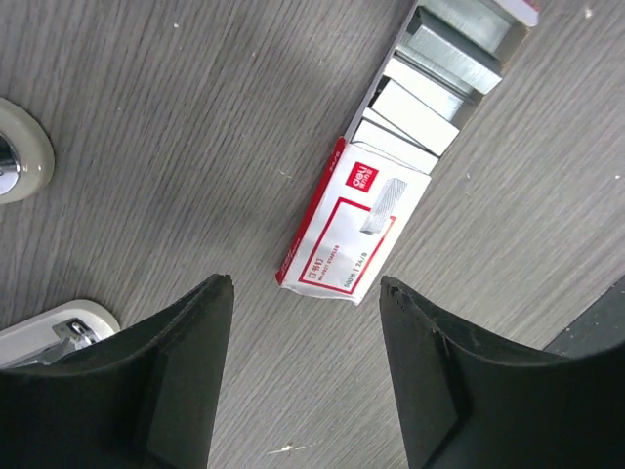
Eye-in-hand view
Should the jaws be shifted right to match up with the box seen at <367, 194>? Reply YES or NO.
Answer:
YES
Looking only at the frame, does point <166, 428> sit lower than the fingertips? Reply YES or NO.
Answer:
YES
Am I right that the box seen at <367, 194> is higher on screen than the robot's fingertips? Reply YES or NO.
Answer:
YES
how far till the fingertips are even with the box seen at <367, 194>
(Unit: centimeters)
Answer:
2.7 cm
